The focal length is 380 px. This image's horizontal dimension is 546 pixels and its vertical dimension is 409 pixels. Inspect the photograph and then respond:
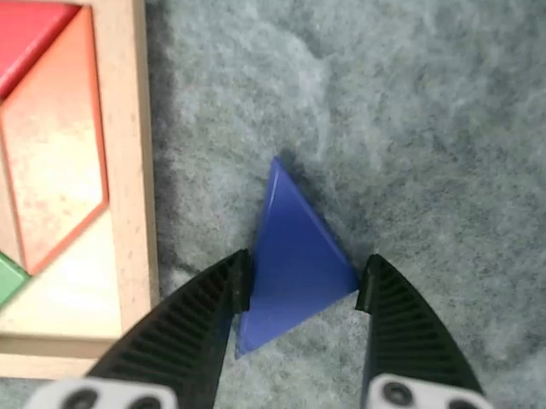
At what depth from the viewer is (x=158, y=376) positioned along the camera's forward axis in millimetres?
79

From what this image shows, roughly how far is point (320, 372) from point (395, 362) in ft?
0.189

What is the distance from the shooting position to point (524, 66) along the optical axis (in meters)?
0.104

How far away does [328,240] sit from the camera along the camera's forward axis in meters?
0.112

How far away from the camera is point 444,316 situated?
0.128m

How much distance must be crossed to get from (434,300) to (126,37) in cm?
11.8

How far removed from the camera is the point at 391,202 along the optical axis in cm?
11.6

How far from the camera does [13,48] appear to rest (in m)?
0.093

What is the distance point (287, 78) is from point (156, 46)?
0.117ft

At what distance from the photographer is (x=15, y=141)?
0.327 feet

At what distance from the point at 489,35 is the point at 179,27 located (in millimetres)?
81

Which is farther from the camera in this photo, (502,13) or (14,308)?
(14,308)

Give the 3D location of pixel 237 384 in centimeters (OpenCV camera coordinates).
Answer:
(-1.5, 6.3, 13.5)

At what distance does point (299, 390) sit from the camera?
136 millimetres

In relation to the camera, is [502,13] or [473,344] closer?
[502,13]

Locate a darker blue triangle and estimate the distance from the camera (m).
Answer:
[295, 231], 0.111 m

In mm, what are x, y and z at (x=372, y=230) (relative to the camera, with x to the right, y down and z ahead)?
(28, 8, 119)
